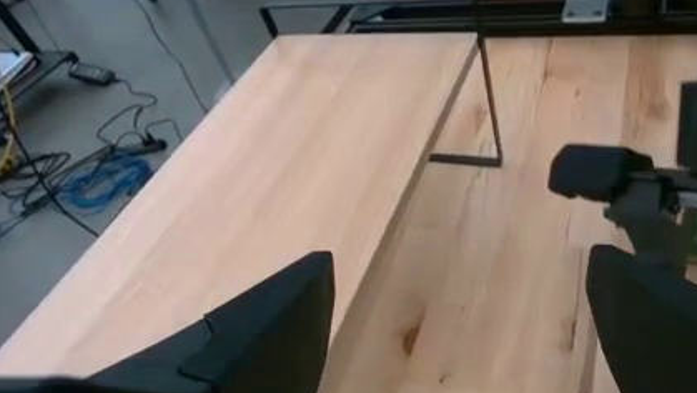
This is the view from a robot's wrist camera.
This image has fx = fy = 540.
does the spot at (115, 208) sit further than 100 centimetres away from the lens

yep

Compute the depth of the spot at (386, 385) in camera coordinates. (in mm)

399 millimetres

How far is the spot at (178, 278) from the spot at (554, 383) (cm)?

25.5 centimetres

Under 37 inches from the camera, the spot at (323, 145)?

yep

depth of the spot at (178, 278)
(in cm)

32.9 centimetres

